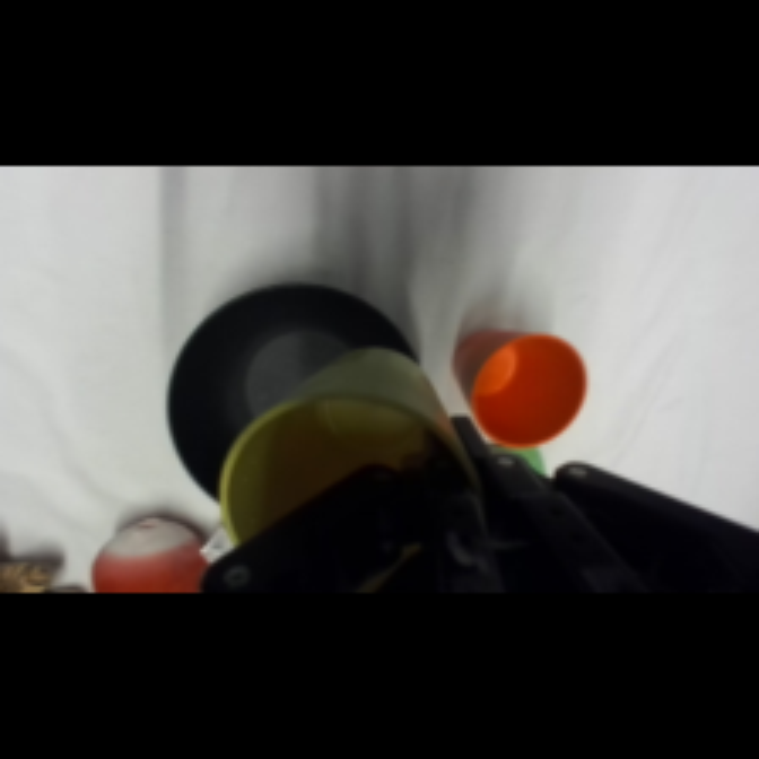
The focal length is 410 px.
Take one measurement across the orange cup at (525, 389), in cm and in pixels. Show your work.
Actual size ≈ 8.4 cm
Opposite edges: (462, 389), (584, 389)
Size in the image = 584 - 462 = 122 px
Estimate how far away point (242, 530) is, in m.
0.13
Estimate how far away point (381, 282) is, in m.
0.32
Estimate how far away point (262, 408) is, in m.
0.33
